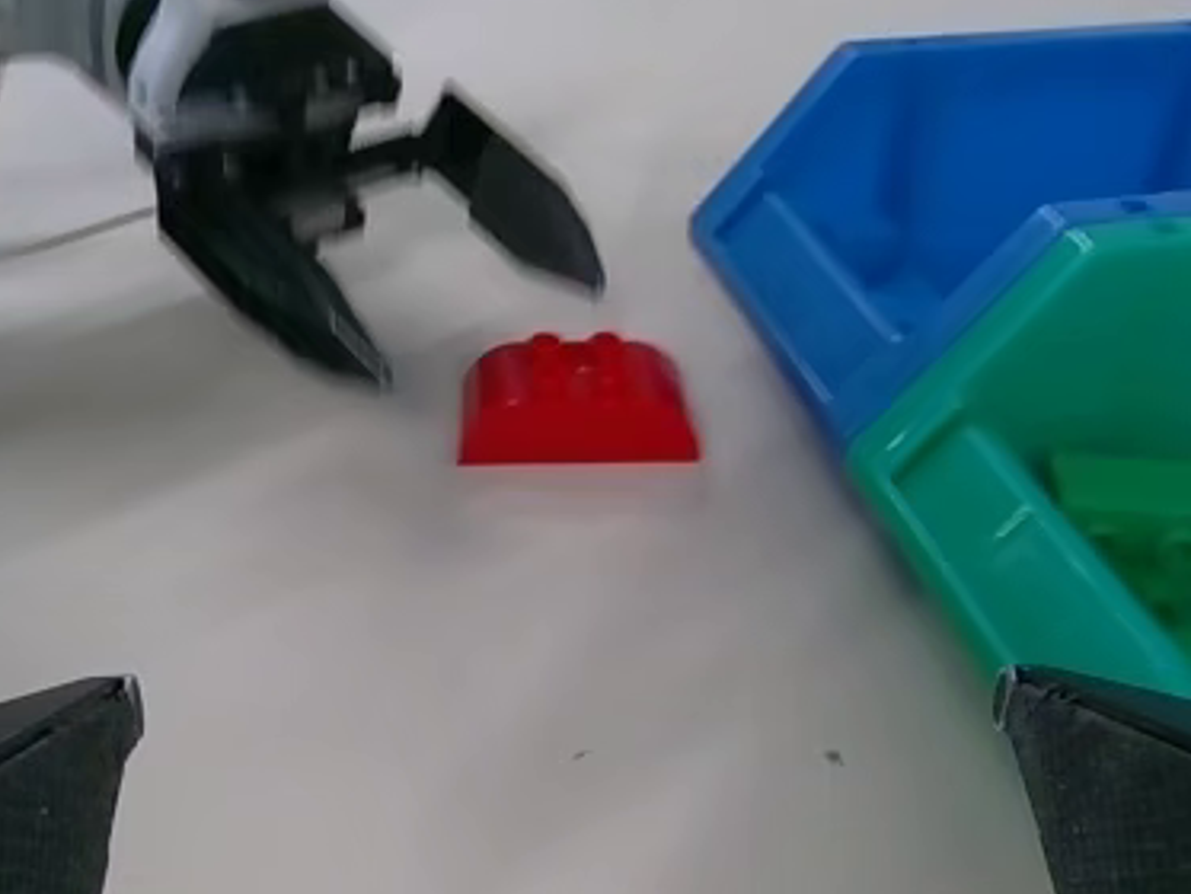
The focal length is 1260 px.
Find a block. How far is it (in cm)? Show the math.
Pixel: (579, 397)
Opposite edges: (461, 399), (684, 399)
Apparent size = 684 − 461 = 223 px
Actual size ≈ 5.8 cm
Distance from the camera = focal length × actual size ÷ apparent size = 1260 × 5.8 ÷ 223 = 32.8 cm
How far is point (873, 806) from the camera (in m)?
0.251
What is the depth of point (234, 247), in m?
0.316
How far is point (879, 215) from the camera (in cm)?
36.0
